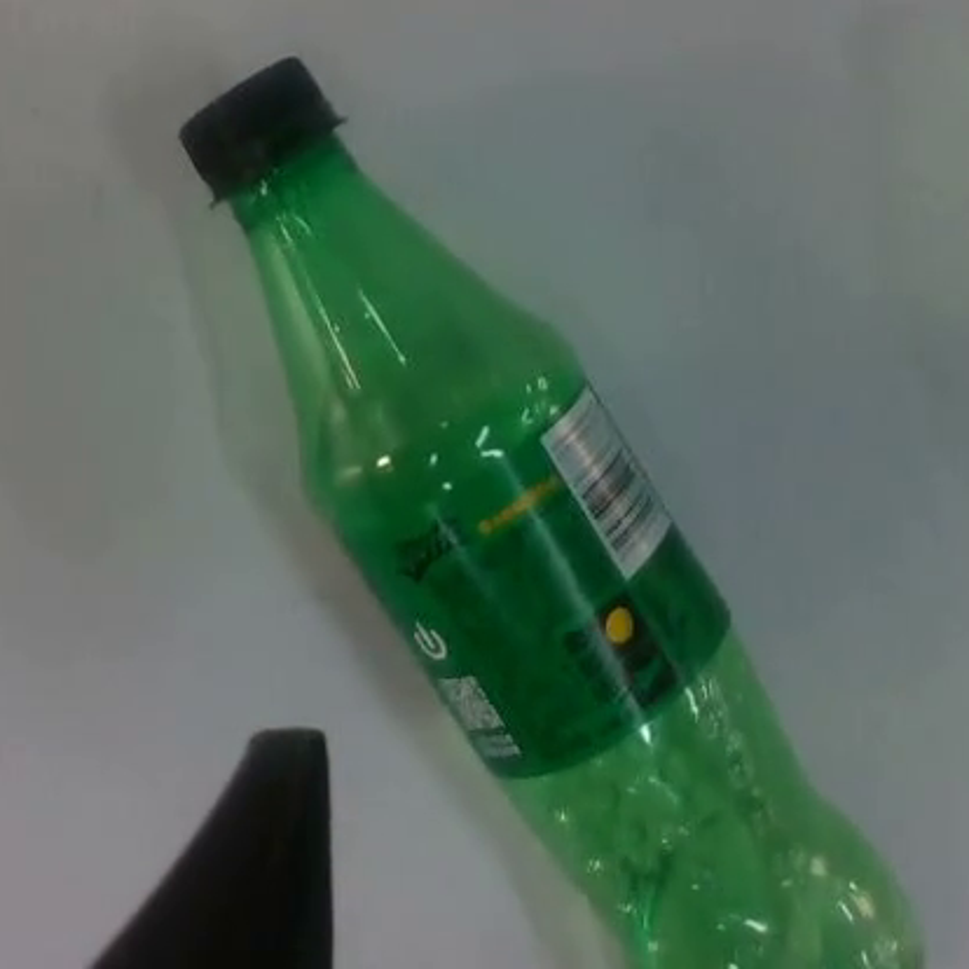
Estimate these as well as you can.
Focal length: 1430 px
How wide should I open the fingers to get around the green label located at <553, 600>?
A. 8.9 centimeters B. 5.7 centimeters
B.
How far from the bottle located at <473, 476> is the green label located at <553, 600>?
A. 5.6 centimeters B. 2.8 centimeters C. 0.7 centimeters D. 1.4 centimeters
B.
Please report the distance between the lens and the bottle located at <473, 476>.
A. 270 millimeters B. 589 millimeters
A.
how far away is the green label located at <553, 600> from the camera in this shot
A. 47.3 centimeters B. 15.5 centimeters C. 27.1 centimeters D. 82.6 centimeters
C.
